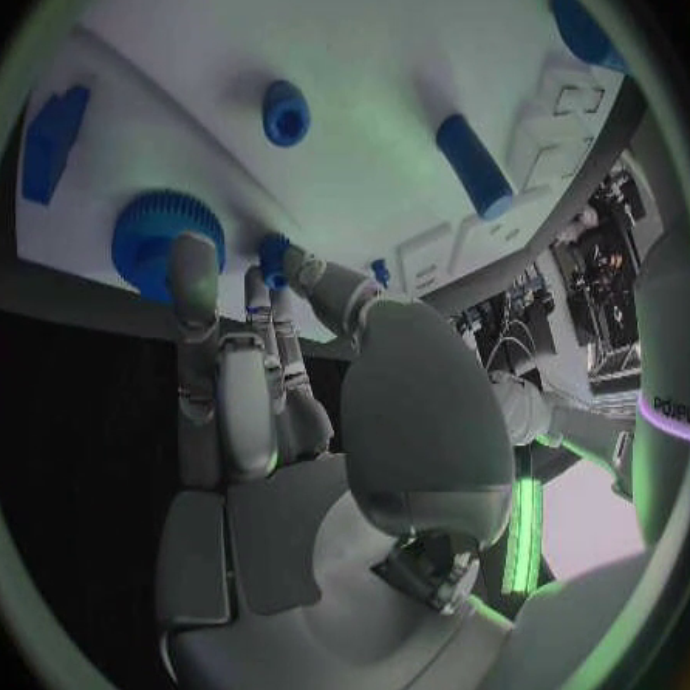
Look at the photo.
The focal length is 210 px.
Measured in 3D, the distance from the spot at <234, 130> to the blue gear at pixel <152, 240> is 5.4cm.
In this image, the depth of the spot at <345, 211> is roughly 10.8cm.
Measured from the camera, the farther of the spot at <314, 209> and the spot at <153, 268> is the spot at <314, 209>.
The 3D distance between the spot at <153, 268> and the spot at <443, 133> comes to 13.4cm.
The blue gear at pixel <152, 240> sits 6.2cm from the camera.
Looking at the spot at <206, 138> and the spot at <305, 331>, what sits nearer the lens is the spot at <206, 138>.
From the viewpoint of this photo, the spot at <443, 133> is 6.4cm away.
